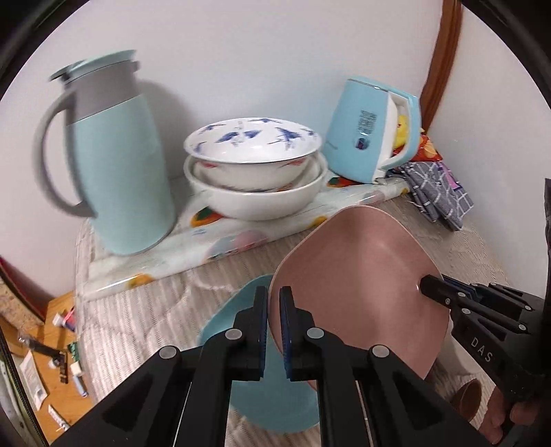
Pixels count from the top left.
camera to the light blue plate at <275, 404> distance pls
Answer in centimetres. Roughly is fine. ~16 centimetres.
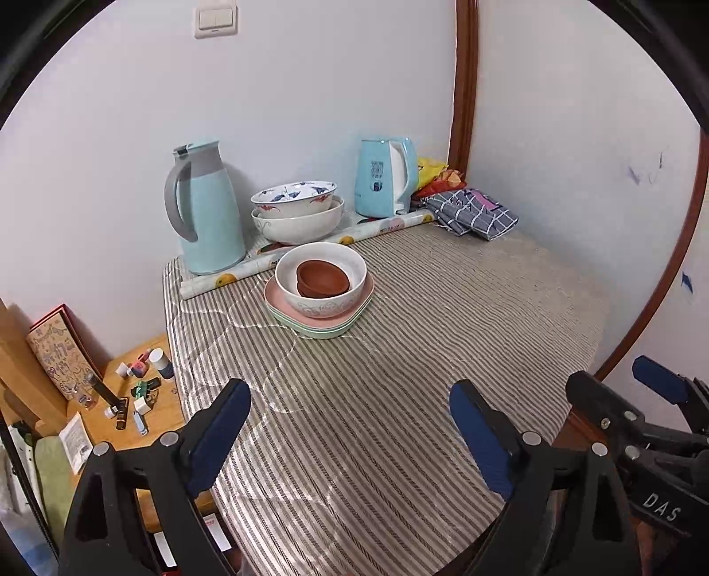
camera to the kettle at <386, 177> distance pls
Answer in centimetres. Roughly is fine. ~58 centimetres.
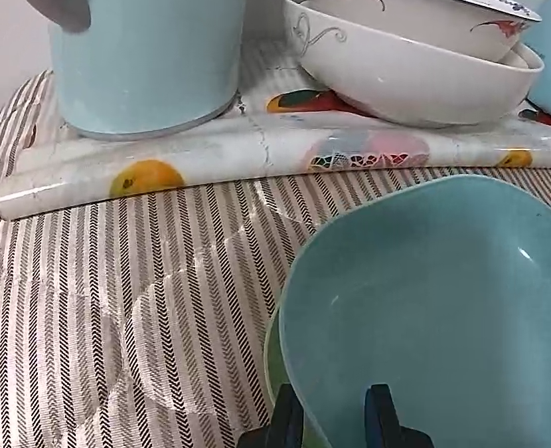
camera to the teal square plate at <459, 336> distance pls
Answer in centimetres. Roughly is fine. ~15 centimetres.
